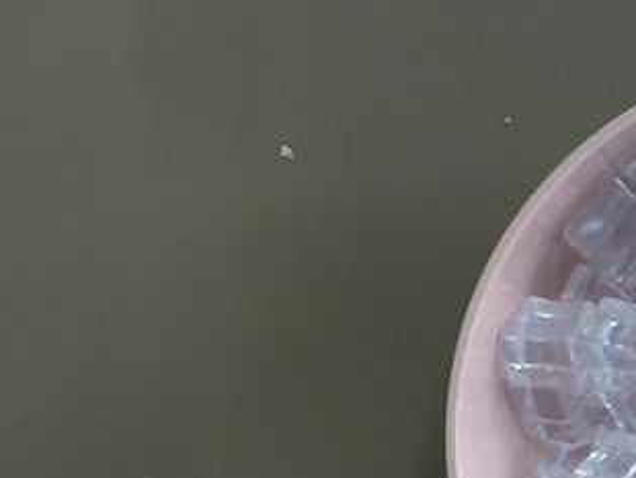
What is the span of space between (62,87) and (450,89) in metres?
0.154

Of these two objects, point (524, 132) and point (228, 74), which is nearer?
point (524, 132)

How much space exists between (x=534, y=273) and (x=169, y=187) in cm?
15.7

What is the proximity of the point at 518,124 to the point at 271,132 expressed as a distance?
0.093m

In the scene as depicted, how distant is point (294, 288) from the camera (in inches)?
14.24

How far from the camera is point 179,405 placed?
1.230ft

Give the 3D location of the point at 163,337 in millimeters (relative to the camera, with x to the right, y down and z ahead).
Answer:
(-59, 38, 376)

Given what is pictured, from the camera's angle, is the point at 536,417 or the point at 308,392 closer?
the point at 536,417

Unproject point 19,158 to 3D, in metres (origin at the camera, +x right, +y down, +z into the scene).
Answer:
(-0.118, -0.032, 0.389)

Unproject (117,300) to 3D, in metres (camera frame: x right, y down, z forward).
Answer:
(-0.077, 0.024, 0.380)

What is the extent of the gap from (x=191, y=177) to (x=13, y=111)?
79 millimetres

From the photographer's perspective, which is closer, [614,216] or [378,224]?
[614,216]

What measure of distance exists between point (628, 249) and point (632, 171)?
0.023 m

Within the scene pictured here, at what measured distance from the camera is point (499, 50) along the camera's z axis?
1.113 ft

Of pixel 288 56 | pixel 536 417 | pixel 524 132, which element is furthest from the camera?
pixel 288 56

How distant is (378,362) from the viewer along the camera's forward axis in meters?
0.355

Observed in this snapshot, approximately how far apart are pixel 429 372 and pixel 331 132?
0.317 ft

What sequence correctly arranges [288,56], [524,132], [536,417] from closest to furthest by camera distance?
[536,417], [524,132], [288,56]

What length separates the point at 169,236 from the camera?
0.374 metres

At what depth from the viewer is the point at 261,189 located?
364 mm

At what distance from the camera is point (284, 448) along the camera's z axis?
0.364 meters

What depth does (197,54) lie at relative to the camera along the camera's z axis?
369 mm

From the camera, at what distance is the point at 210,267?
0.370 metres
